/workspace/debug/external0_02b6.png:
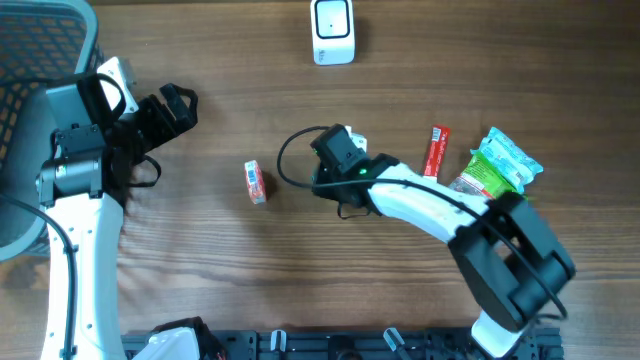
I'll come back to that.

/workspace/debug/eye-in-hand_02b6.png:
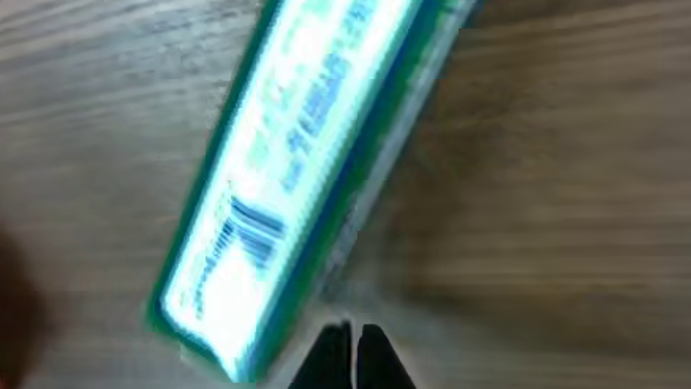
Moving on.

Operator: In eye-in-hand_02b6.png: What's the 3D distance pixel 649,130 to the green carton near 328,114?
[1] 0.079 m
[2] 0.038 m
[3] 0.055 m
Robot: 3
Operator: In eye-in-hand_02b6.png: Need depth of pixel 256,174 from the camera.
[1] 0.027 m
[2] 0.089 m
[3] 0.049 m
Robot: 2
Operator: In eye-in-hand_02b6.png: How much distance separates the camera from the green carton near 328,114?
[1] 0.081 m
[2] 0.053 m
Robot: 1
